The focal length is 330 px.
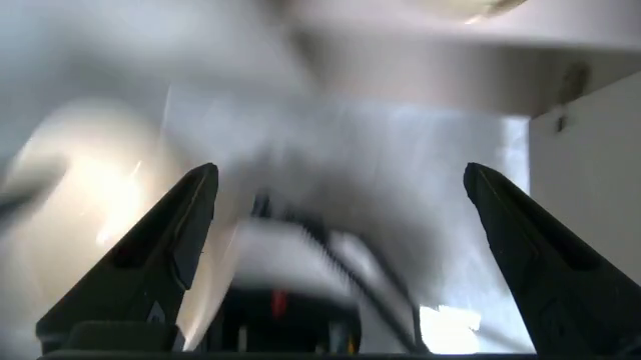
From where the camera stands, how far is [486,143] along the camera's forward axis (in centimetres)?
73.2

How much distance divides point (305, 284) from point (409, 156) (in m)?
0.389

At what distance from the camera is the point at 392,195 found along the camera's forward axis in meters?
0.760

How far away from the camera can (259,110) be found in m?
0.815

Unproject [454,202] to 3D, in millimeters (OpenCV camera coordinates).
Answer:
(304, 54, 736)

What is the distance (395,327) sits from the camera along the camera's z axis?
0.514 metres

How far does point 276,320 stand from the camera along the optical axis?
55.0cm

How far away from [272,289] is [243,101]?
482 millimetres

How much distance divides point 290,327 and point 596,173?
0.493m

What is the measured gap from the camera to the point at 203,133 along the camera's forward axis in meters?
0.835

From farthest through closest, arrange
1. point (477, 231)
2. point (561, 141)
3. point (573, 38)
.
point (477, 231) → point (561, 141) → point (573, 38)

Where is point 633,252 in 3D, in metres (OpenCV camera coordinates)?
(0.337, 0.080, 0.349)

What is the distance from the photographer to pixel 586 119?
1.445 ft

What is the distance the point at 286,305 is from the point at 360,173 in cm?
35.3

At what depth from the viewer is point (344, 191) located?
2.552ft

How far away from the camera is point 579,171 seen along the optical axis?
1.475 ft

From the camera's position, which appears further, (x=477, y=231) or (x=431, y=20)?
(x=477, y=231)

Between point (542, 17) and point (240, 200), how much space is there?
0.678m

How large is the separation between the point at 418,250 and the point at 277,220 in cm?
35.7

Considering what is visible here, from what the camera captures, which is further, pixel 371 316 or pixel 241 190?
pixel 241 190

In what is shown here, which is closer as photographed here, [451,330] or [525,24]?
[525,24]

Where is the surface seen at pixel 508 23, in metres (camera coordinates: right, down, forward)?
(0.200, -0.164, 0.343)

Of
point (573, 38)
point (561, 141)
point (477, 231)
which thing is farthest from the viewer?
point (477, 231)
